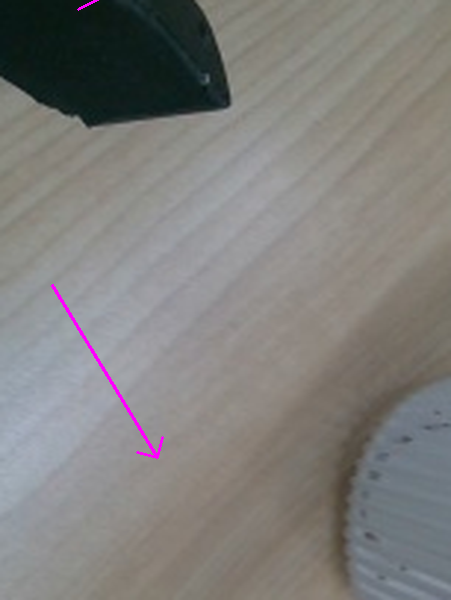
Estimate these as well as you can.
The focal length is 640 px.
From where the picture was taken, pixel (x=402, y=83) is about 25.5cm away.
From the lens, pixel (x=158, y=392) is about 19.7cm away.
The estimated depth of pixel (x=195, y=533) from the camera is 20.1cm.
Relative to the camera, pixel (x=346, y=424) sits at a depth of 23.4cm.
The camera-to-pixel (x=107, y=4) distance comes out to 6.7cm.
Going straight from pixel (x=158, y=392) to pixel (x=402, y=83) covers 15.4cm.
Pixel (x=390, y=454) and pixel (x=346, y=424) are 2.2cm apart.
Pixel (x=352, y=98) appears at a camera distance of 24.2cm.
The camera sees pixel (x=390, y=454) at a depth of 21.8cm.
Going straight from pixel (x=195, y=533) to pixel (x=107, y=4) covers 17.0cm.
